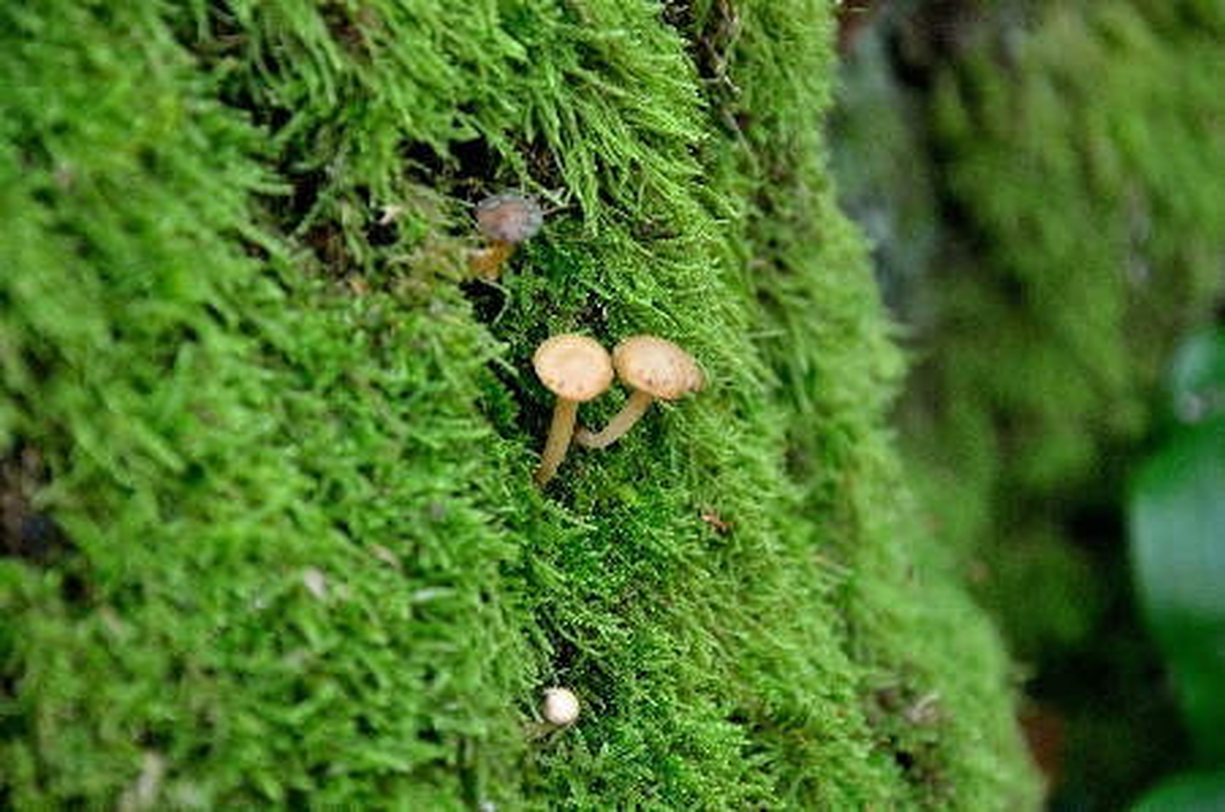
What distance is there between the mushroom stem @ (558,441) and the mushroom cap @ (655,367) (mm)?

Roughly 19mm.

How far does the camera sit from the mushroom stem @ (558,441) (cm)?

Somewhere near 26cm.

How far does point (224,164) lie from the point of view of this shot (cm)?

Looks like 24cm.

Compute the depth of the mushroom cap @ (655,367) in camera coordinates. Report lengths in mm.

It's roughly 259mm from the lens.

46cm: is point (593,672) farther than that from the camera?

No.

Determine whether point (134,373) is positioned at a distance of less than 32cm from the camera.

Yes.

